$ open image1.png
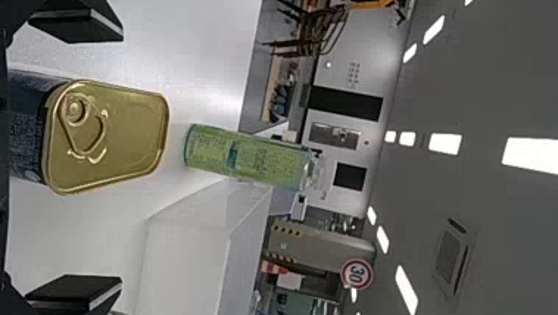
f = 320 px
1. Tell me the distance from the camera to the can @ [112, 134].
0.17 metres
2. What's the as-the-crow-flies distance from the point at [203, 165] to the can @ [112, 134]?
0.21 metres
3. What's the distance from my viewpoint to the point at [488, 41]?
4.36 metres
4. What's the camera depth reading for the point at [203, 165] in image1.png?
0.38 metres
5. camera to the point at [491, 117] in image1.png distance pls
3.75 metres
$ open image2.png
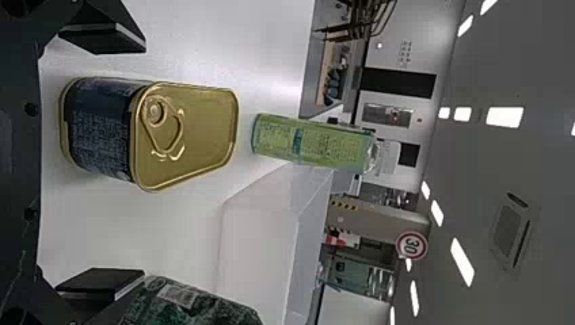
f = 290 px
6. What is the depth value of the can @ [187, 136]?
0.17 metres
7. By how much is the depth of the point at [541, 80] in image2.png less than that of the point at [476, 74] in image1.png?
0.87 metres
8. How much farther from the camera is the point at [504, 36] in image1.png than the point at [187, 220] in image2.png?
3.65 metres
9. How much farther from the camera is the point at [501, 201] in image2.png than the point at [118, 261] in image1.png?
3.66 metres
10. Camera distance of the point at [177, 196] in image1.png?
0.40 metres
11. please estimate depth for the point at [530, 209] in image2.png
3.25 metres
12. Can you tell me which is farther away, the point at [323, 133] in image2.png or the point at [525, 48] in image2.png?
The point at [525, 48] in image2.png
